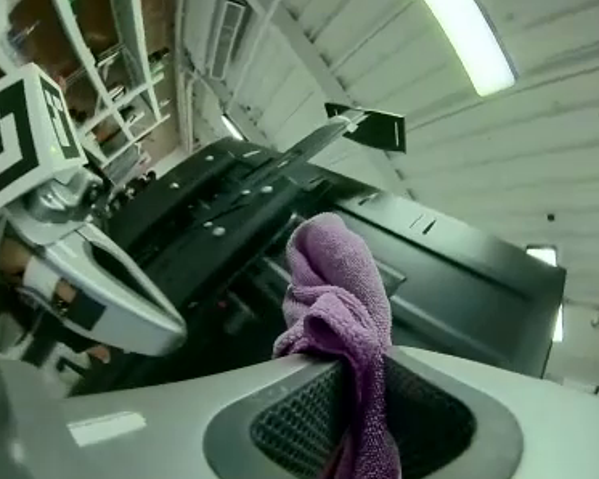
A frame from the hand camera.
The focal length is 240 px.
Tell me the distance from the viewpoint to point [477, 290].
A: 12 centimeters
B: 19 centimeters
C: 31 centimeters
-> C
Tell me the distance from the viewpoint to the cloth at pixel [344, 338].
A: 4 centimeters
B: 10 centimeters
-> B
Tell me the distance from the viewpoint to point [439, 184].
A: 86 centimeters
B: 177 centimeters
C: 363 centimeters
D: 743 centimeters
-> B
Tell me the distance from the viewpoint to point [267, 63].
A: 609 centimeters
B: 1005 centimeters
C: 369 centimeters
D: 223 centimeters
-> D
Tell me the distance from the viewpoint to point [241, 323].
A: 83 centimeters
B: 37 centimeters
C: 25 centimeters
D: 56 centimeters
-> B
